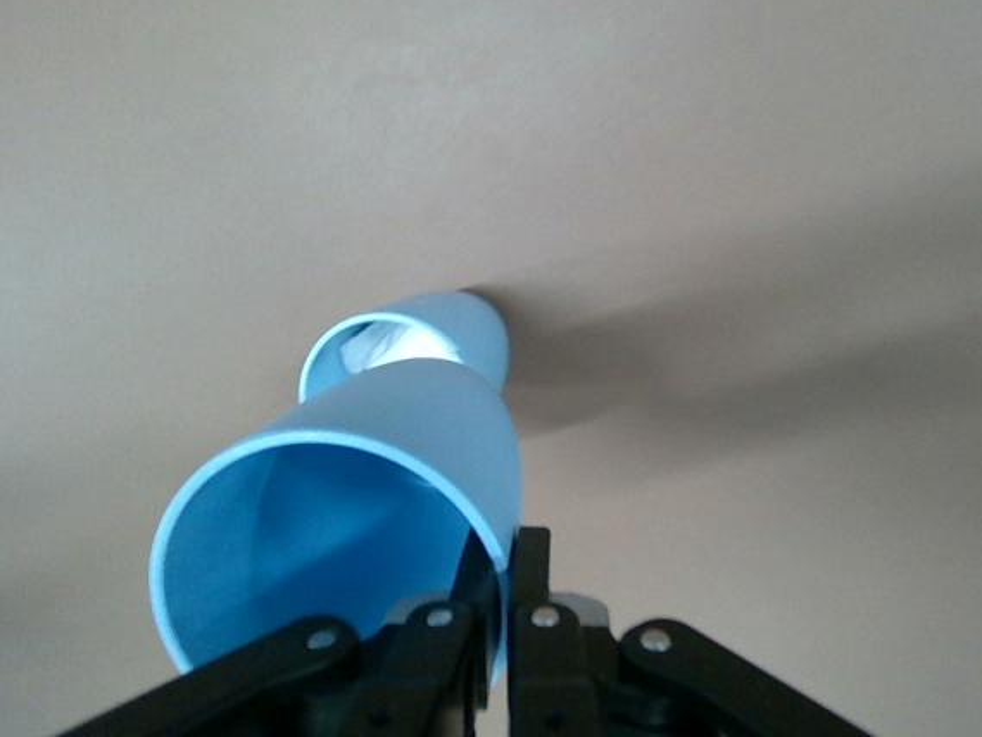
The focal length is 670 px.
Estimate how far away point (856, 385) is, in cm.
35.0
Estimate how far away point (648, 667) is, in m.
0.10
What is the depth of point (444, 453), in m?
0.14
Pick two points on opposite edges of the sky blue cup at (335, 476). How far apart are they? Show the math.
Physical size ≈ 8.5 cm
Edge pixels: (167, 509), (516, 442)
Apparent size = √((516 - 167)² + (509 - 442)²) = 355 px
